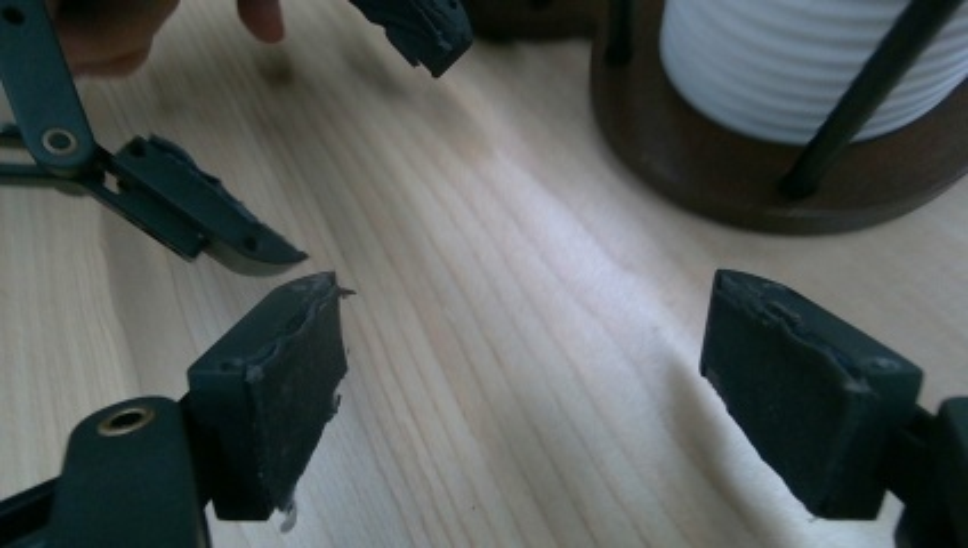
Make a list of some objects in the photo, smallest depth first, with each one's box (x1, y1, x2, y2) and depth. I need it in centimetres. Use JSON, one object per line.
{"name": "white ribbed cup", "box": [660, 0, 968, 144], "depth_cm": 11.4}
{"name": "dark wooden stand", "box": [466, 0, 968, 233], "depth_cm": 12.9}

